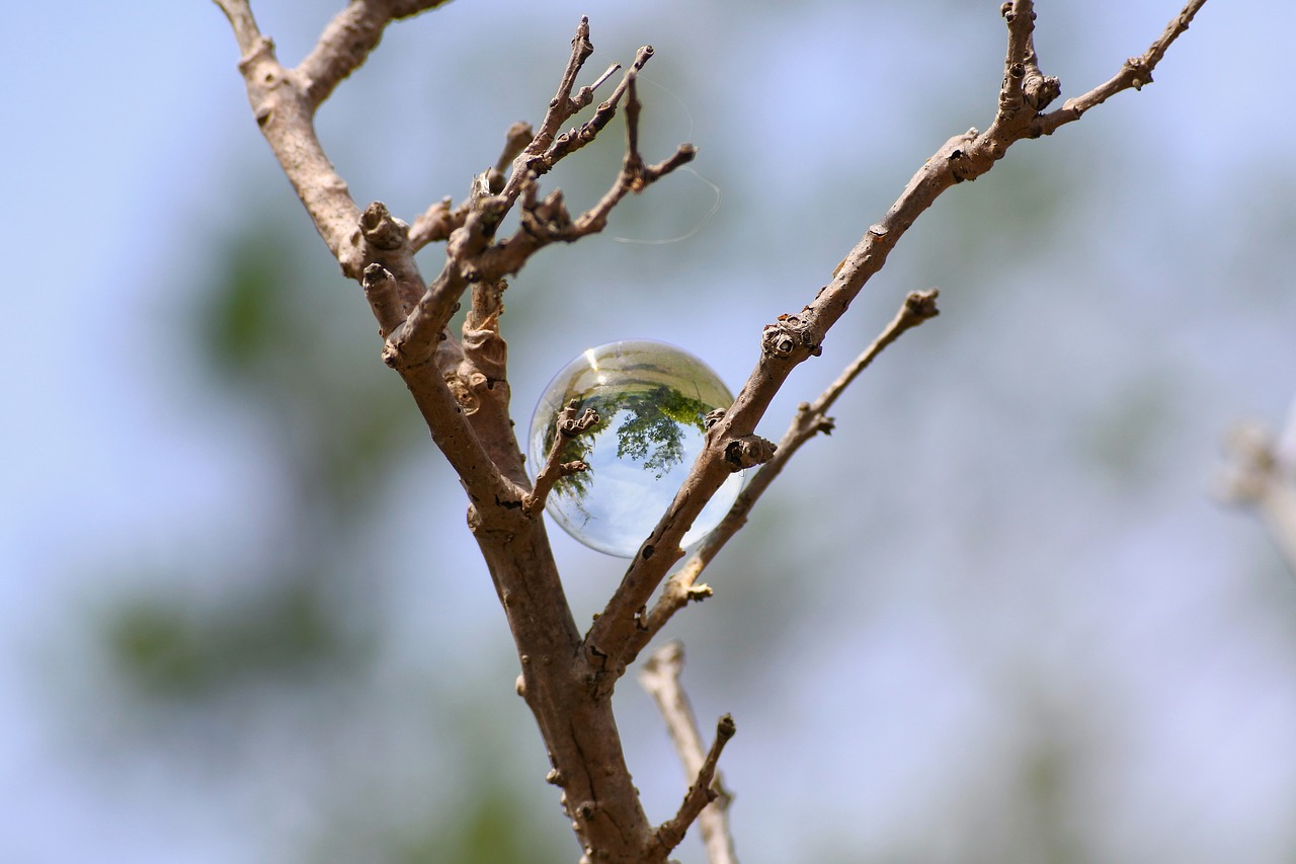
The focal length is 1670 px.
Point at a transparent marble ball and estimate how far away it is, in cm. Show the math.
Location: (629, 442)
Edge pixels: (602, 550), (655, 342)
Size in the image = √((655 - 602)² + (550 - 342)²) = 215 px
Actual size ≈ 2.1 cm
Depth = focal length × actual size / size in the image = 1670 × 2.1 / 215 = 16.3 cm
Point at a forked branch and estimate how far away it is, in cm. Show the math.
Location: (773, 467)
Edge pixels: (630, 649), (934, 288)
Size in the image = √((934 - 630)² + (649 - 288)²) = 472 px
Actual size ≈ 5.0 cm
Depth = focal length × actual size / size in the image = 1670 × 5.0 / 472 = 17.7 cm
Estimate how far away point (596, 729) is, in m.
0.167
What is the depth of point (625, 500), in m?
0.165
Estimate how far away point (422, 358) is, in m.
0.145
